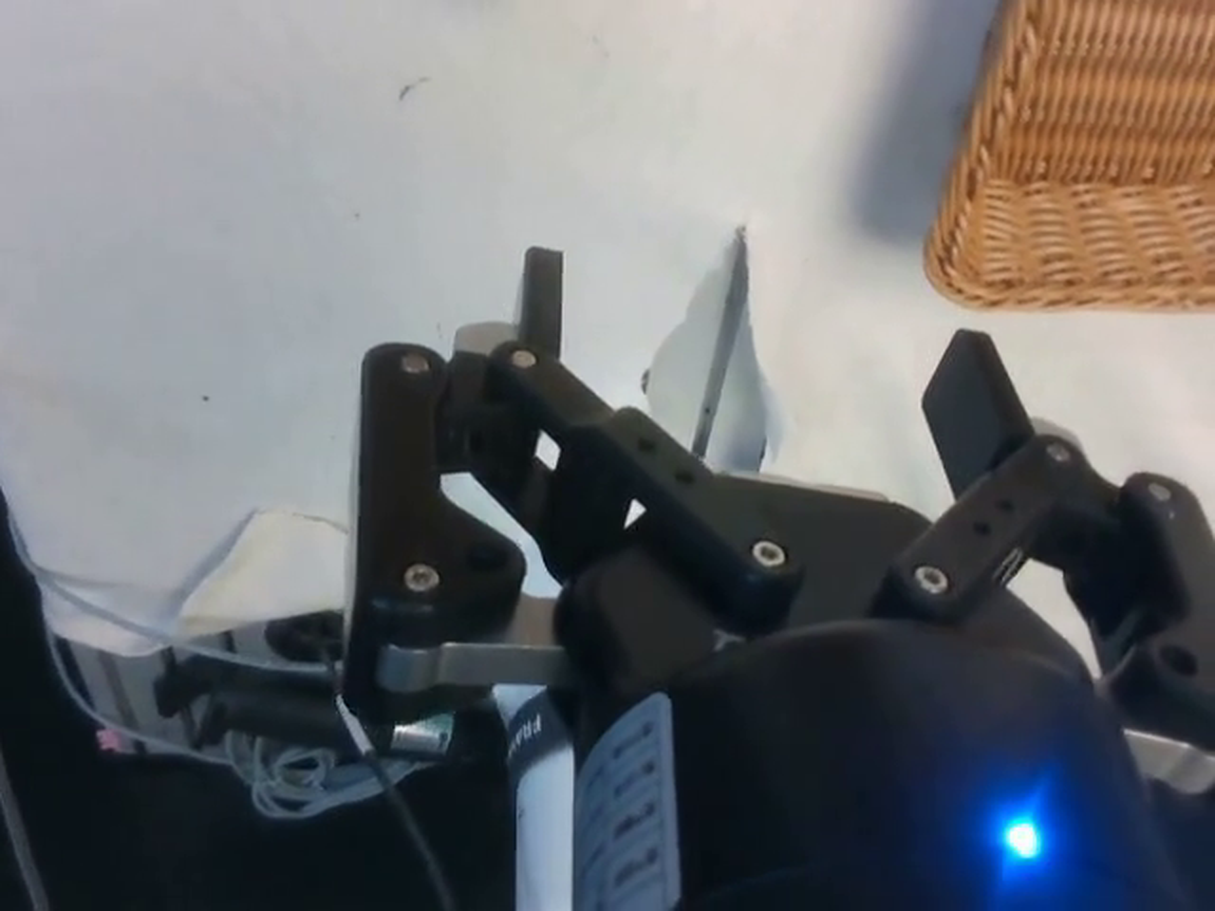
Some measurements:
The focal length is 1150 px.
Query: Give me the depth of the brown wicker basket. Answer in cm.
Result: It's 50.1 centimeters away.
